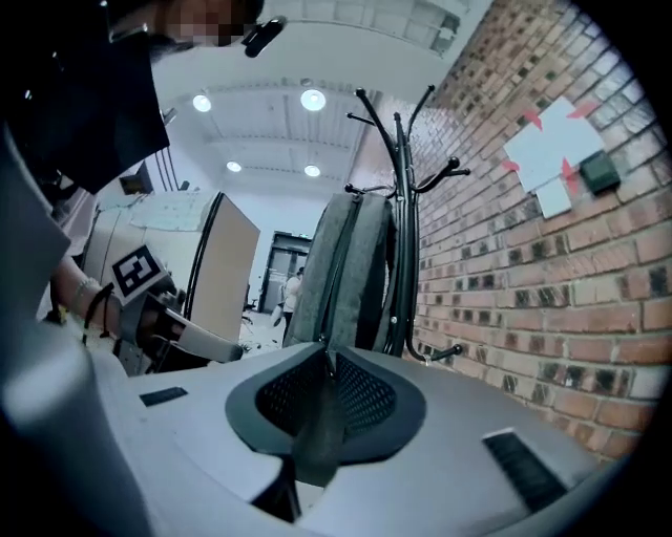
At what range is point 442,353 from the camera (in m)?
0.264

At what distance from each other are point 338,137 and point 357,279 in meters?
4.726

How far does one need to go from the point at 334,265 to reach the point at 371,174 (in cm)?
229.6

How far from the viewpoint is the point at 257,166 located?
4340mm

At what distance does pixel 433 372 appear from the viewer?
6.4 cm

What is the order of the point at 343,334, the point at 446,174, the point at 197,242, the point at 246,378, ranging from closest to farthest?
the point at 246,378
the point at 343,334
the point at 446,174
the point at 197,242

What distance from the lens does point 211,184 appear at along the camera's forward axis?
3.657 metres

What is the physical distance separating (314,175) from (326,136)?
4.554ft

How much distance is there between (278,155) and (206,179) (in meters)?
2.214

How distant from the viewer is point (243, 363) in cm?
7.1

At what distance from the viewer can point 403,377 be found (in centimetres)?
6.4

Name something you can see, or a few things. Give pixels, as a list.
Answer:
- dark strip (321, 429)

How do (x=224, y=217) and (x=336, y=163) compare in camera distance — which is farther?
(x=336, y=163)

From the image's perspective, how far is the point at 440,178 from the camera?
0.236 m

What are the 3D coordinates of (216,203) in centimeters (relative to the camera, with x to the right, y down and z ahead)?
(-93.7, -50.2, 104.5)

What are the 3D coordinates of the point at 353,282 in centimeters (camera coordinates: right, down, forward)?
(2.3, 1.9, 18.7)

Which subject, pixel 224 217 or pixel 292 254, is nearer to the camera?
pixel 224 217

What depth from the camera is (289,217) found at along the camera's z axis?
4.618 meters
